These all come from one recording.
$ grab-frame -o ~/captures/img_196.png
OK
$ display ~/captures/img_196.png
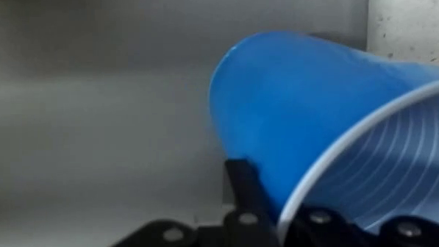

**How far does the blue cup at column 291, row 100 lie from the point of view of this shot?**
166 millimetres.

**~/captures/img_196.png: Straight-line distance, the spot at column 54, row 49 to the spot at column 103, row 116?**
44 millimetres.

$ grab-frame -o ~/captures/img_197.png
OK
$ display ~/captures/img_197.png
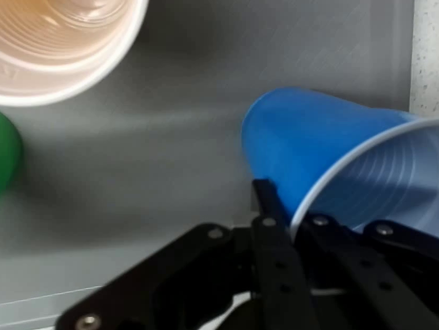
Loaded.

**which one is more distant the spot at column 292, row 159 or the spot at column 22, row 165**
The spot at column 22, row 165.

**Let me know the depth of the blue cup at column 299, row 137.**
162 millimetres.

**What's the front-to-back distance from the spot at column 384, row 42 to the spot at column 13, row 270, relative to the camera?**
61 millimetres.

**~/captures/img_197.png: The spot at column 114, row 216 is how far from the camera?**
293 millimetres.

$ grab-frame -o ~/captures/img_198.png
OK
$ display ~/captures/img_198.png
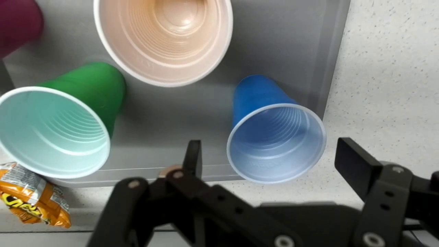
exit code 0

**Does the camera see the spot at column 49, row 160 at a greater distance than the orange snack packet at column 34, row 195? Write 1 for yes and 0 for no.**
0

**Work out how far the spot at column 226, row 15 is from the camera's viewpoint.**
175 millimetres.

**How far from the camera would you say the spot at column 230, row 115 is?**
350 millimetres.

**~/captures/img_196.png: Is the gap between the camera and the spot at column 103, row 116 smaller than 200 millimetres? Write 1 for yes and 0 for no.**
0

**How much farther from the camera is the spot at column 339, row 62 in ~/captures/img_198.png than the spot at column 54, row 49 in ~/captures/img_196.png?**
61 millimetres.

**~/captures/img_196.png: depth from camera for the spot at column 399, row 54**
299 millimetres.

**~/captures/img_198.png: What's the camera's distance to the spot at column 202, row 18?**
278 millimetres.

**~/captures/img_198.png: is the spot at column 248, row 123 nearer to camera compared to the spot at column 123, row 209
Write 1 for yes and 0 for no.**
0

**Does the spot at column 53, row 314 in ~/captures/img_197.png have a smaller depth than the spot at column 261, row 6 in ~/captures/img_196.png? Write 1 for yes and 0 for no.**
0

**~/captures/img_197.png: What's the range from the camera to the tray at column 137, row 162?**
275 millimetres.

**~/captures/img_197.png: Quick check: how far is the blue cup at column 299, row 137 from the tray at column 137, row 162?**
146 millimetres.

